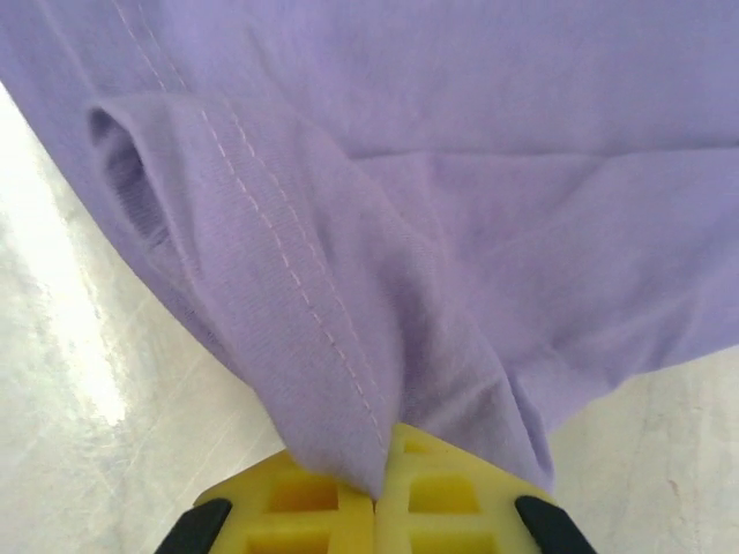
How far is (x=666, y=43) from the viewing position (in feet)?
0.50

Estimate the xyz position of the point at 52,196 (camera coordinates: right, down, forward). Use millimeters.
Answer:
(-78, -20, 112)

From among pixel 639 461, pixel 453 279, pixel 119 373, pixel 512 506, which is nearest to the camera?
pixel 512 506

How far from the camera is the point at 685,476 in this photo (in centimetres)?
19.9

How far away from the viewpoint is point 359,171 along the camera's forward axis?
0.13 metres

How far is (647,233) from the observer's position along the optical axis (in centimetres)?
16.3

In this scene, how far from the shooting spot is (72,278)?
0.12 m

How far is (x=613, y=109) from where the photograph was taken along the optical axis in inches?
6.02

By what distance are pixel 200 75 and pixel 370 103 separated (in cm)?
4.7

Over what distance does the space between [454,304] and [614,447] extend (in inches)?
4.01

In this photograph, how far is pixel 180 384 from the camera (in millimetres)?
130

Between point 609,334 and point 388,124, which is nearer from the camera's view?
point 388,124

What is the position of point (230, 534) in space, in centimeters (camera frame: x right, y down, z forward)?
(-1.7, 3.2, 5.6)

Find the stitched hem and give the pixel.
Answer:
(348, 382)

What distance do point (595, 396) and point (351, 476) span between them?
0.448ft

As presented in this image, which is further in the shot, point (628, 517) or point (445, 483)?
point (628, 517)

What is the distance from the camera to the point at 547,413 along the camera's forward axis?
6.51 inches

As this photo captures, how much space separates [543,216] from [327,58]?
0.09 meters
